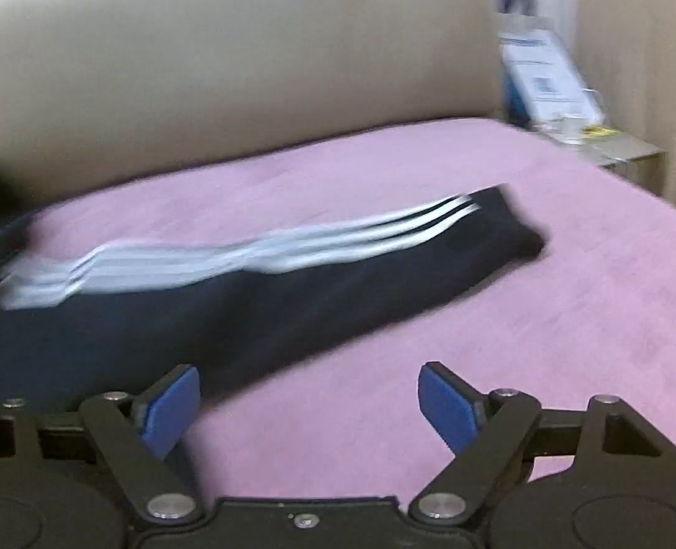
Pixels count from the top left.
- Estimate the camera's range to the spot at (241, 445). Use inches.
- About 9.1 in.
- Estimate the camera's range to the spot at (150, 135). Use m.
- About 0.516 m.
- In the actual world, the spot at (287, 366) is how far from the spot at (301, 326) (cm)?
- About 3.1 cm.
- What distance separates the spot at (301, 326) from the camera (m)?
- About 0.299 m.
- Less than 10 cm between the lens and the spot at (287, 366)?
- No.
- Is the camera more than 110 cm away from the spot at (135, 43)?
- No.
